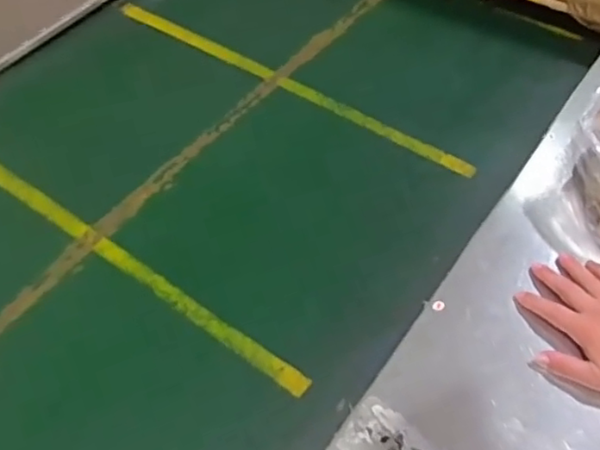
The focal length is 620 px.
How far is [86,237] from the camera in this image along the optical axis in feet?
2.709

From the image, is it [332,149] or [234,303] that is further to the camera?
[332,149]

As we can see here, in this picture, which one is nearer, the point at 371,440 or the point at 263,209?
the point at 371,440

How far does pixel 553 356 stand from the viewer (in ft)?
1.989

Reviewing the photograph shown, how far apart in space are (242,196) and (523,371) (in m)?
0.426

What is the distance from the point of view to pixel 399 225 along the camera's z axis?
0.799 meters

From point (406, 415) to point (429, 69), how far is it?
56.8 centimetres

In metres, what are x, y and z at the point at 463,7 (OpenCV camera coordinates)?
(0.282, -0.376, 1.025)

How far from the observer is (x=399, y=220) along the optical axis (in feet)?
2.631

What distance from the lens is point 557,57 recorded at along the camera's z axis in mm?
967

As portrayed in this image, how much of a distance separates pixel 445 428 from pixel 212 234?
0.387m

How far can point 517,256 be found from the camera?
0.692 m

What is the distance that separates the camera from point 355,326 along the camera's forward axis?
28.07 inches

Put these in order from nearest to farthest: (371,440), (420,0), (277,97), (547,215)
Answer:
(371,440) < (547,215) < (277,97) < (420,0)

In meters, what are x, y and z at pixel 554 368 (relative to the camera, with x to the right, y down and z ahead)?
(0.255, 0.143, 0.604)

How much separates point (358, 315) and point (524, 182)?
275mm

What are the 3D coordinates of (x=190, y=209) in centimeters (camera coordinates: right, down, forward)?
(-14.0, -2.2, 84.9)

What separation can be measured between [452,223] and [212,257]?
0.309 meters

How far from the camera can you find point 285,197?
84.9cm

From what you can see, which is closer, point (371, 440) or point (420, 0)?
point (371, 440)

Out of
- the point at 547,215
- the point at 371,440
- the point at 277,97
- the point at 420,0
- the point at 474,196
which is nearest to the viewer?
the point at 371,440

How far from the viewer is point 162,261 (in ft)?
2.661

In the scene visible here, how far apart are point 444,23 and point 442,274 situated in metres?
0.541
